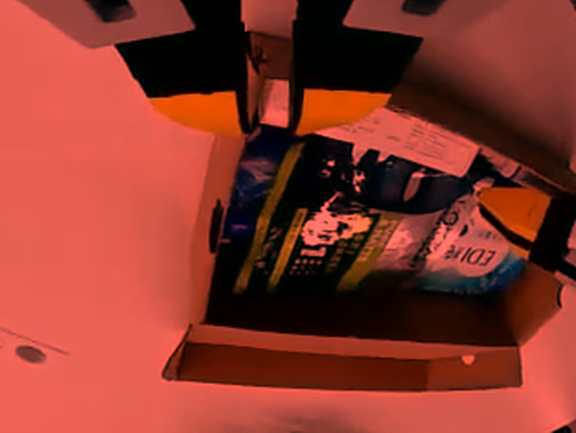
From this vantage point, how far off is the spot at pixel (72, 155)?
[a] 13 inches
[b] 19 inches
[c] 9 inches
c
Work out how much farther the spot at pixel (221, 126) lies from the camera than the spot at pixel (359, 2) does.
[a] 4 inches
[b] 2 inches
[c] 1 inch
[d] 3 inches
b
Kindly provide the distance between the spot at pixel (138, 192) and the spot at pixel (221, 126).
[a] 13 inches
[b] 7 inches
b
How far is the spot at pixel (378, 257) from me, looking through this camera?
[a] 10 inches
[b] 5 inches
a
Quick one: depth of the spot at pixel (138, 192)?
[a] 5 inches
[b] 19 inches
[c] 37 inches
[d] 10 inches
d
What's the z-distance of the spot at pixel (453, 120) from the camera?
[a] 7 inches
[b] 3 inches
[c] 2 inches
a
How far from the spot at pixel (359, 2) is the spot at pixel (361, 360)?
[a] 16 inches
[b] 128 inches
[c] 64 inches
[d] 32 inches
a
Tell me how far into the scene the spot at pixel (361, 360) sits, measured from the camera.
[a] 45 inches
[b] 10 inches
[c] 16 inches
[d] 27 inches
c
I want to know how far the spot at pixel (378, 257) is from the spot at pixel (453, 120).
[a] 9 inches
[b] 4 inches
b
